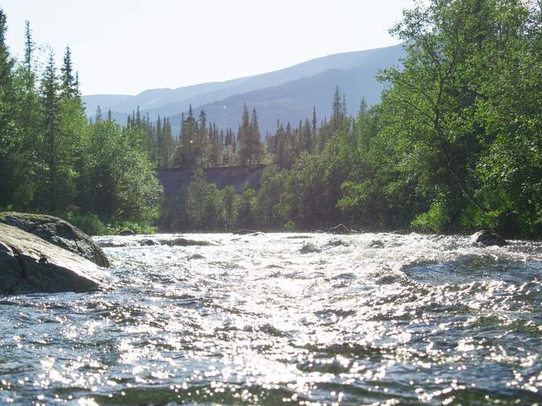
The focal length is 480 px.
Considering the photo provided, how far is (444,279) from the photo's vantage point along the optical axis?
8980mm

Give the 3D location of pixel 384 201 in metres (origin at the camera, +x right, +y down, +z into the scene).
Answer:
(10.05, -0.17, 43.42)

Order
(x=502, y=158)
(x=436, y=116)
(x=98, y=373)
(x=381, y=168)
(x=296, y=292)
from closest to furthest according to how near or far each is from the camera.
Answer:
(x=98, y=373), (x=296, y=292), (x=502, y=158), (x=436, y=116), (x=381, y=168)

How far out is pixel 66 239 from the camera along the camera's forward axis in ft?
36.7

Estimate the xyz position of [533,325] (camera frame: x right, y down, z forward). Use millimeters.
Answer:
(2937, 1371, 5567)

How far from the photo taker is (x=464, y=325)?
18.5 feet

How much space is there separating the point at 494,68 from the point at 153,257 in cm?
1572

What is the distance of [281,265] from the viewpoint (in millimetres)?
12717

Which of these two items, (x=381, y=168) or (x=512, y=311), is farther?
(x=381, y=168)

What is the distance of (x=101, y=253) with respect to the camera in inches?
469

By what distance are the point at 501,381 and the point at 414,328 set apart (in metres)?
1.71

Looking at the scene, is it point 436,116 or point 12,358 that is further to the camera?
point 436,116

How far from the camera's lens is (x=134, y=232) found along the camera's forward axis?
44.5 metres

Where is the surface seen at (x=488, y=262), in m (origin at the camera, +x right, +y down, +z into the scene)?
(5.01, 1.37, 11.39)

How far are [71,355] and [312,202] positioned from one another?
193ft

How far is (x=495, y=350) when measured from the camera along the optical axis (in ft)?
15.4

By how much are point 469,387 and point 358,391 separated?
0.84m

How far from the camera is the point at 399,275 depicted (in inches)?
374

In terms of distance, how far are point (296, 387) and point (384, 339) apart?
168 centimetres

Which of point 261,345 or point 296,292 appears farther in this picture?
point 296,292

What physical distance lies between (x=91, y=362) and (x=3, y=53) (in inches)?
1822

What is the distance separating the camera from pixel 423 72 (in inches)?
1041

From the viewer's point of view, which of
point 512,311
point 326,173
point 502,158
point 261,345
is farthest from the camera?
point 326,173
